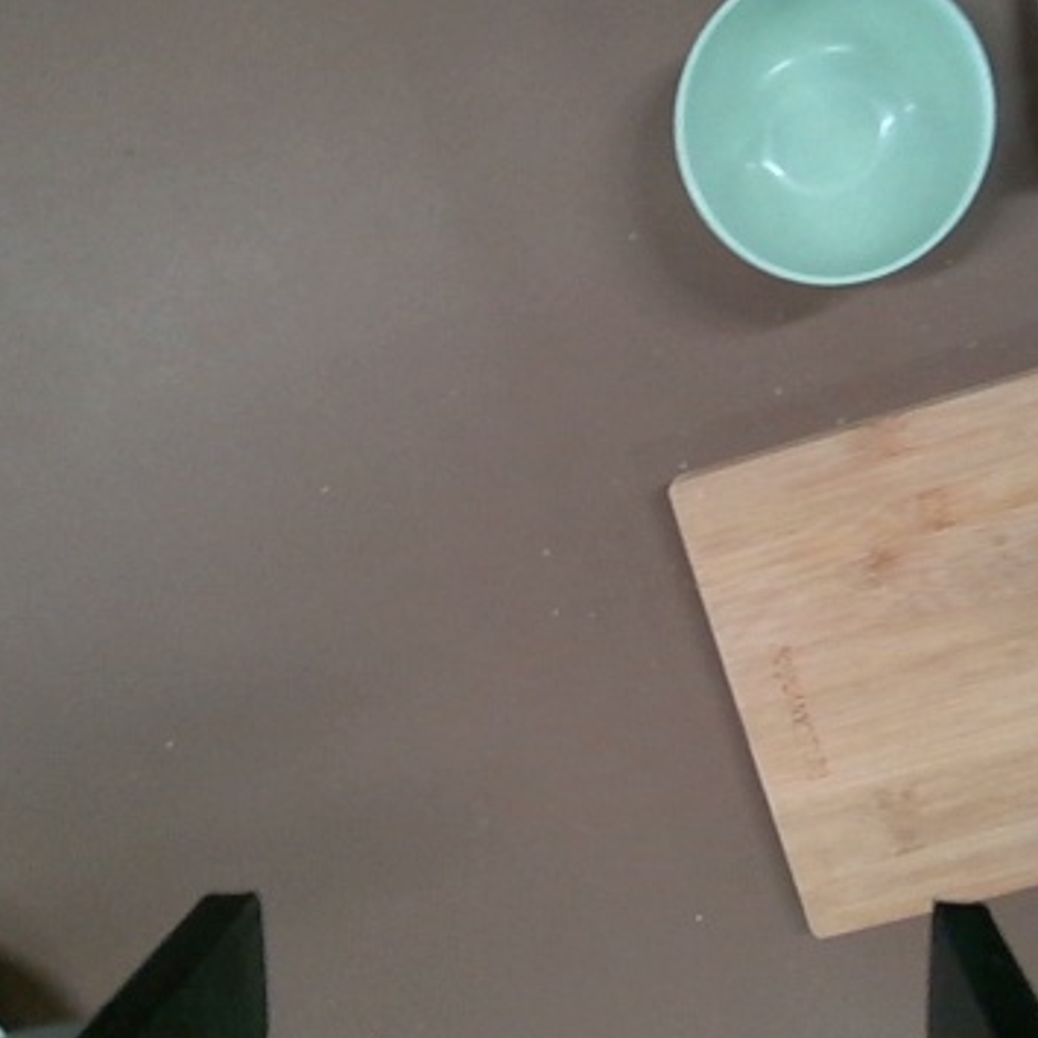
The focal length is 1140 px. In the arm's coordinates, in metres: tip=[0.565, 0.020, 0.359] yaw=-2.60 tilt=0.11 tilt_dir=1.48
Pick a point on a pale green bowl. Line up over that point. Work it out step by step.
Pale green bowl: at (834, 100)
Going straight down, the gripper lands at: (699, 494)
Gap right in the image ≈ 0.058 m
Gap up in the image ≈ 0.165 m
Image right, in the arm's axes = (cos(yaw), sin(yaw)) = (cos(-2.60), sin(-2.60)) = (-0.857, -0.516)
Image up, in the arm's axes = (-sin(yaw), cos(yaw)) = (0.516, -0.857)
Move = gap right · image right + gap up · image up = 0.058 · (-0.857, -0.516) + 0.165 · (0.516, -0.857) = (0.035, -0.171) m
Target = tip + move = (0.565, 0.020) + (0.035, -0.171) = (0.600, -0.151) m
Distance to move = √(0.035² + (-0.171)²) = 0.175 m
Lined up before the move (within 0.02 m)? 0.175 ≥ 0.02, so no
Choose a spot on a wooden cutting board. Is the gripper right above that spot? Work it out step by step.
Wooden cutting board: at (989, 621)
Going straight down, the gripper lands at: (699, 494)
Gap right in the image ≈ 0.130 m
Gap up in the image ≈ -0.059 m
Image right, in the arm's axes = (cos(yaw), sin(yaw)) = (cos(-2.60), sin(-2.60)) = (-0.857, -0.516)
Image up, in the arm's axes = (-sin(yaw), cos(yaw)) = (0.516, -0.857)
Move = gap right · image right + gap up · image up = 0.130 · (-0.857, -0.516) + (-0.059) · (0.516, -0.857) = (-0.142, -0.017) m
Target = tip + move = (0.565, 0.020) + (-0.142, -0.017) = (0.423, 0.003) m
Distance to move = √((-0.142)² + (-0.017)²) = 0.143 m
Lined up (within 0.02 m)? 0.143 ≥ 0.02, so no
